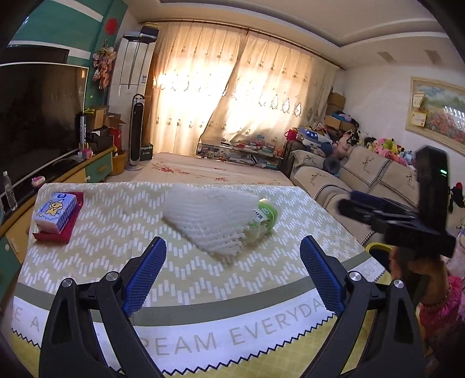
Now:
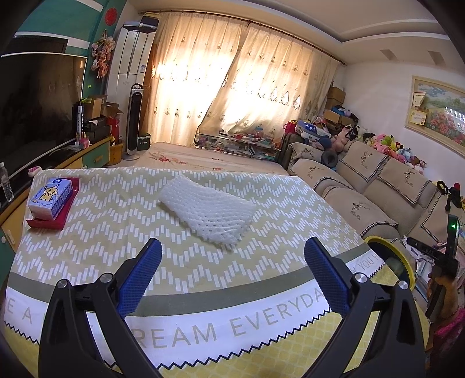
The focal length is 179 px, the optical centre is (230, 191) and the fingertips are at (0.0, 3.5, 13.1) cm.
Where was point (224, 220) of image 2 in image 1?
[226, 232]
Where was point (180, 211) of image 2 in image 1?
[182, 225]
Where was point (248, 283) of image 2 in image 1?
[248, 295]
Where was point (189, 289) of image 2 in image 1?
[190, 301]
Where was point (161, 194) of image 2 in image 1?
[163, 208]
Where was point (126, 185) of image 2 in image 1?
[129, 200]
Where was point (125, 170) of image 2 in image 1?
[128, 185]
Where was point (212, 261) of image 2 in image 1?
[213, 274]
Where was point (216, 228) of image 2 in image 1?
[217, 240]
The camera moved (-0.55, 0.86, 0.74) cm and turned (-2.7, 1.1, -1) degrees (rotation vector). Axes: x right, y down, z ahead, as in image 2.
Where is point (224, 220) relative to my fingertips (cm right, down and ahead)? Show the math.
In image 1: (226, 232)
Lens distortion: small
Without the rotation = (226, 232) rotated by (2.7, -1.1, 1) degrees = (222, 223)
Shift in y = 223 - 220 = 3 px, too small to triangulate
Depth by eye ≈ 23.2 cm
Right of the camera = (x - centre x) · depth / focal length = (224 - 230) · 23.2 / 179 = -0.8 cm
Down from the camera = (y - centre y) · depth / focal length = (220 - 191) · 23.2 / 179 = 3.8 cm
From the fingertips = (right, down, depth) - fingertips = (-0.8, 3.8, 23.2) - (0.0, 3.5, 13.1) = (-0.8, 0.3, 10.1) cm
Between the fingers? no
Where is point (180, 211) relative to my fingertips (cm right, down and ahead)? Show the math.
In image 1: (182, 225)
Lens distortion: small
Without the rotation = (182, 225) rotated by (2.7, -1.1, 1) degrees = (178, 216)
Shift in y = 216 - 211 = 5 px, too small to triangulate
Depth by eye ≈ 24.9 cm
Right of the camera ≈ -7.2 cm
Down from the camera ≈ 2.8 cm
From the fingertips = (right, down, depth) - fingertips = (-7.2, 2.8, 24.9) - (0.0, 3.5, 13.1) = (-7.2, -0.7, 11.8) cm
Between the fingers? no
